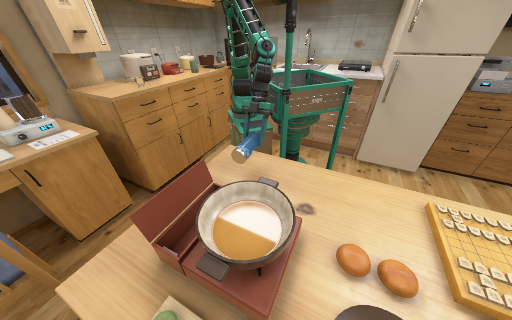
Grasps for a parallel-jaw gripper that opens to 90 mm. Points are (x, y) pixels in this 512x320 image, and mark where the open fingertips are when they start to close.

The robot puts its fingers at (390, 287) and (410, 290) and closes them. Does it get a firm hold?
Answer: No

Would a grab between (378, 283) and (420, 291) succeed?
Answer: Yes

